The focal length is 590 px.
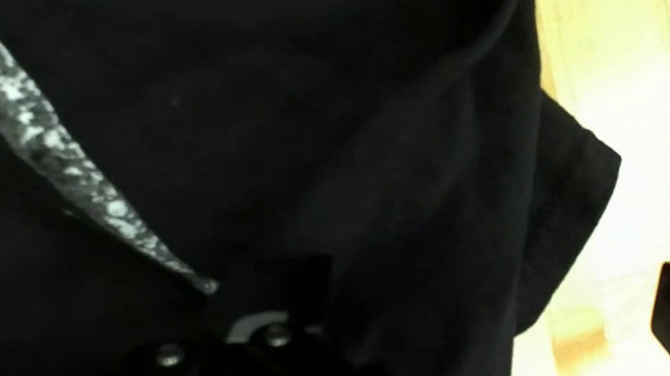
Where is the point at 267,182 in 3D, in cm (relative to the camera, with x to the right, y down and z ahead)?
(-2.0, -0.2, 17.7)

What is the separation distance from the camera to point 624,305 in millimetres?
250

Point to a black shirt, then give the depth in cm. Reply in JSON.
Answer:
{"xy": [358, 104], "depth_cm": 17.8}

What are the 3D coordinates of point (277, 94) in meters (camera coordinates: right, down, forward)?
(-0.017, -0.028, 0.177)

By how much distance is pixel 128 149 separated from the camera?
171 millimetres

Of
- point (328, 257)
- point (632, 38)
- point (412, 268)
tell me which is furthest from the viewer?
point (632, 38)

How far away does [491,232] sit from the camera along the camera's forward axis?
175 mm

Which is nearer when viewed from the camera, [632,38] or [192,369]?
[192,369]

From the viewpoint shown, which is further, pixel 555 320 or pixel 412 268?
pixel 555 320

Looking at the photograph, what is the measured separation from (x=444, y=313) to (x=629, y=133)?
13.4 centimetres

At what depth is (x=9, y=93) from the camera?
0.167 m

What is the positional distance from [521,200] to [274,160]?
3.02 inches

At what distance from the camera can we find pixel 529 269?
0.613ft

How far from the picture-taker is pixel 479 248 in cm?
17.3

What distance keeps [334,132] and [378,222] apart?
3.0cm

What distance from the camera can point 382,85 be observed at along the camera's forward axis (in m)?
0.178

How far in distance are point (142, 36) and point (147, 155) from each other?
0.108 feet

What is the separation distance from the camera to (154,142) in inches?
6.77
